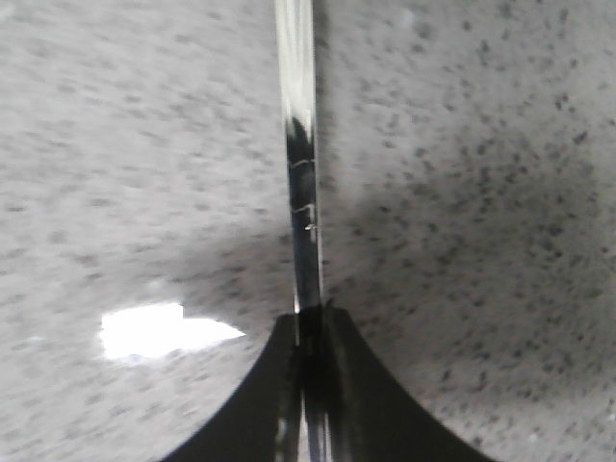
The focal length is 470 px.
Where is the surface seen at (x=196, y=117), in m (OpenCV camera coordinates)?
(-0.029, -0.027, 0.126)

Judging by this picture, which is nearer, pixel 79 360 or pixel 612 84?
pixel 612 84

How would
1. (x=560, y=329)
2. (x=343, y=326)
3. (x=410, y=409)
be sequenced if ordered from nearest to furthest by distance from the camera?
(x=410, y=409) < (x=343, y=326) < (x=560, y=329)

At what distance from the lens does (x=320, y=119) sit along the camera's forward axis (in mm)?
123

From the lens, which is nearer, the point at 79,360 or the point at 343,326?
the point at 343,326

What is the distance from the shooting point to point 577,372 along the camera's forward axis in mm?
125

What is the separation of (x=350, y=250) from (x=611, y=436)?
0.280 ft

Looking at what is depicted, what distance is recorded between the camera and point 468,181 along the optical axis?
0.122 metres

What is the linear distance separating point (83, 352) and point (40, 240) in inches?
1.36

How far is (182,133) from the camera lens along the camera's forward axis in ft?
0.417

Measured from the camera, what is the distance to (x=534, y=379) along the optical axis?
4.99 inches

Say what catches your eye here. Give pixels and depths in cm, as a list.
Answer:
- slim silver utensil [299,173]: 12.3 cm

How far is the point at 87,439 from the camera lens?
14.2cm

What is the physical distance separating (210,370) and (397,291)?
0.189 ft

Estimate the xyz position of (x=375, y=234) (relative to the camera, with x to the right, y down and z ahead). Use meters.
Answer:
(0.019, 0.004, 0.126)

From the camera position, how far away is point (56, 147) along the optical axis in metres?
0.131

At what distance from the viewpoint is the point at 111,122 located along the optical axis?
0.422 ft

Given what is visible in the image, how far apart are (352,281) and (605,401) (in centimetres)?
7.3
